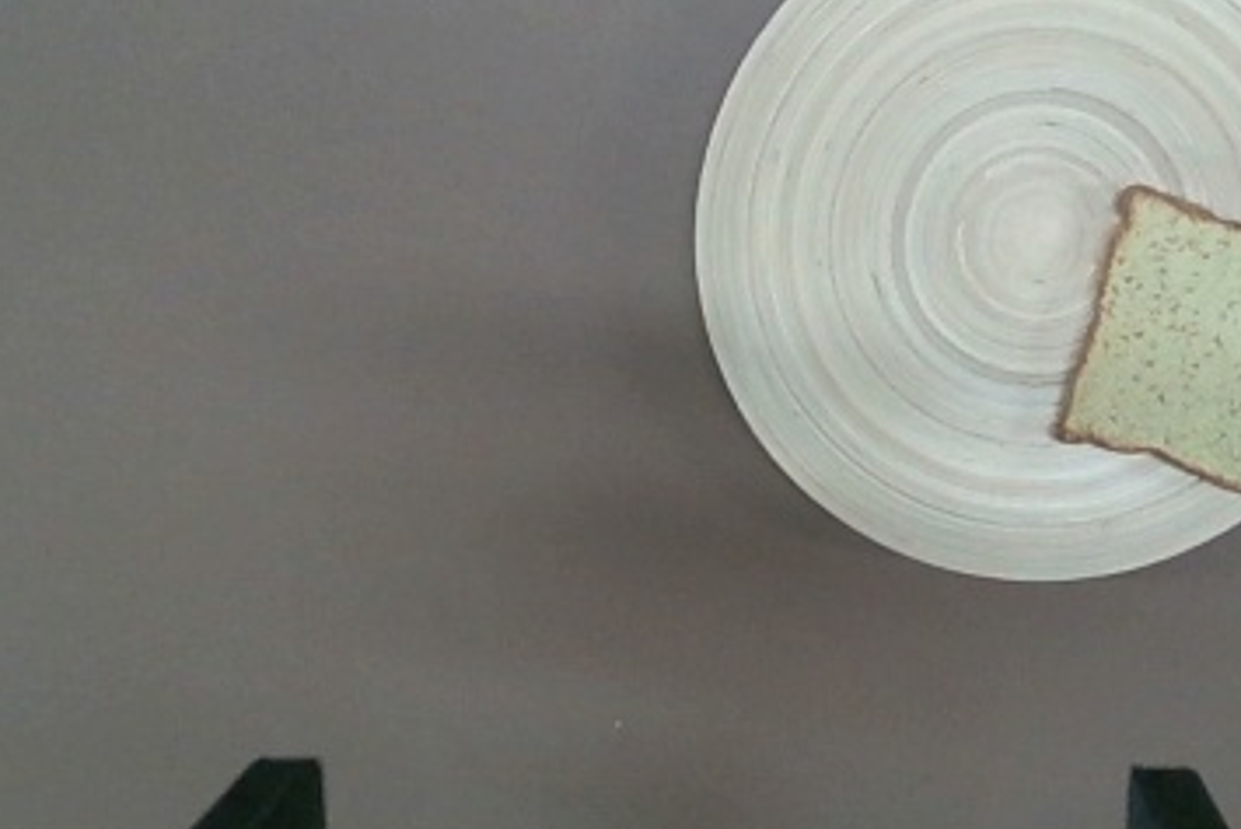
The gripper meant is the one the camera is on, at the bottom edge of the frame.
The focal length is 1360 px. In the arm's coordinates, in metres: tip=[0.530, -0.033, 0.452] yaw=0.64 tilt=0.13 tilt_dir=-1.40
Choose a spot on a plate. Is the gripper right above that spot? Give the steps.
Plate: at (914, 229)
Going straight down, the gripper lands at: (855, 215)
Offset right in the image ≈ 0.025 m
Offset up in the image ≈ -0.006 m
Image right, in the arm's axes = (cos(yaw), sin(yaw)) = (cos(0.64), sin(0.64)) = (0.802, 0.597)
Image up, in the arm's axes = (-sin(yaw), cos(yaw)) = (-0.597, 0.802)
Move = offset right × image right + offset up × image up = 0.025 × (0.802, 0.597) + (-0.006) × (-0.597, 0.802) = (0.024, 0.010) m
Goal = tip + move = (0.530, -0.033) + (0.024, 0.010) = (0.554, -0.023) m
Distance to move = √(0.024² + 0.010²) = 0.026 m
Lined up (within 0.02 m)? 0.026 ≥ 0.02, so no
